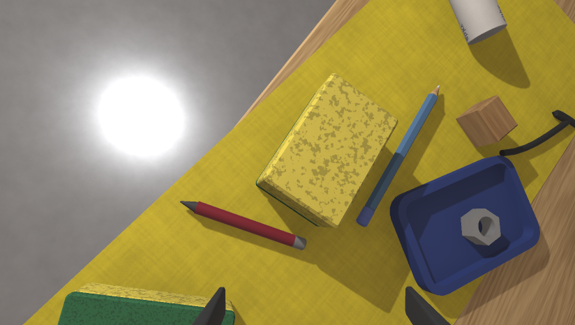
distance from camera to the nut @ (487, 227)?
10.9 inches
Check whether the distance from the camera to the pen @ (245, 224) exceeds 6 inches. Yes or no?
Yes
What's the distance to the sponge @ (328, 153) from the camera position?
8.7 inches
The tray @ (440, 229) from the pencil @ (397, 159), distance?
2.7 inches
